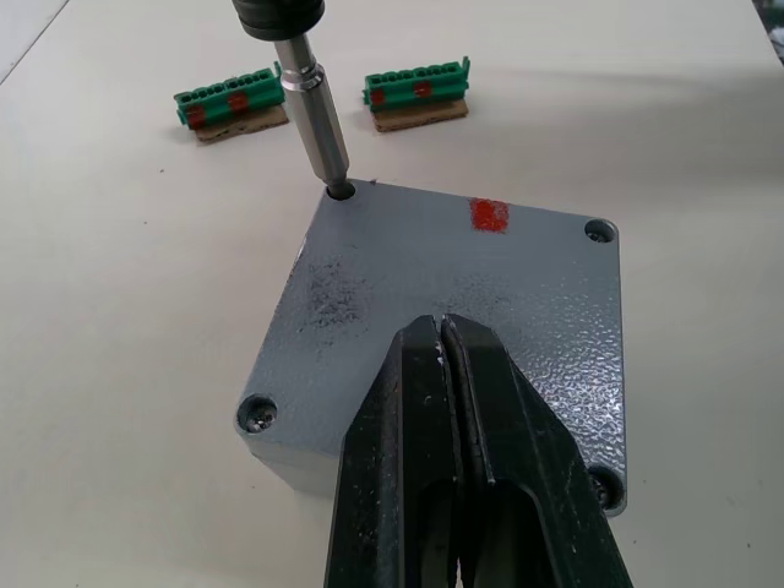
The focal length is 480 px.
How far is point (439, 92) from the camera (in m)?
0.20
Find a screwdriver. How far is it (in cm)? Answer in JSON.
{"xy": [278, 21], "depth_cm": 8.1}
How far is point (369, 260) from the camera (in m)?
0.11
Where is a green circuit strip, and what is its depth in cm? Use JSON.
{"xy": [202, 107], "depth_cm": 19.6}
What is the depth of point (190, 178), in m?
0.19
